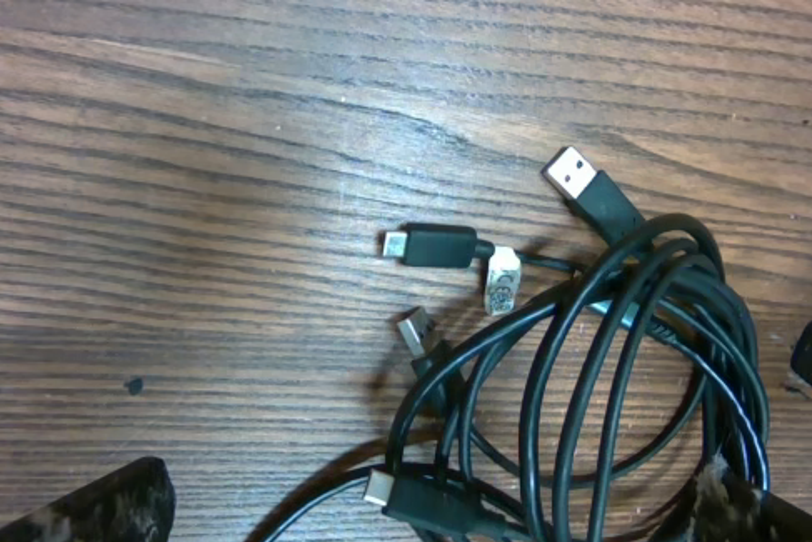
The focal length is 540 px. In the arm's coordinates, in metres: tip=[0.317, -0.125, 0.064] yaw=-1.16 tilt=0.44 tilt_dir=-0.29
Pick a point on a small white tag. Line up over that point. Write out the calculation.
Small white tag: at (504, 264)
Spot straight below the gripper: (368, 381)
Offset right in the picture ~ 0.041 m
Offset up in the picture ~ 0.036 m
Picture right, in the arm's axes = (cos(yaw), sin(yaw)) = (cos(-1.16), sin(-1.16)) = (0.399, -0.917)
Picture up, in the arm's axes = (-sin(yaw), cos(yaw)) = (0.917, 0.399)
Move = offset right * picture right + offset up * picture up = 0.041 * (0.399, -0.917) + 0.036 * (0.917, 0.399) = (0.049, -0.023) m
Goal = tip + move = (0.317, -0.125) + (0.049, -0.023) = (0.366, -0.148) m
Length of the move = sqrt(0.049**2 + (-0.023)**2) = 0.054 m
Lined up before the move (within 0.02 m)? 0.054 >= 0.02, so no
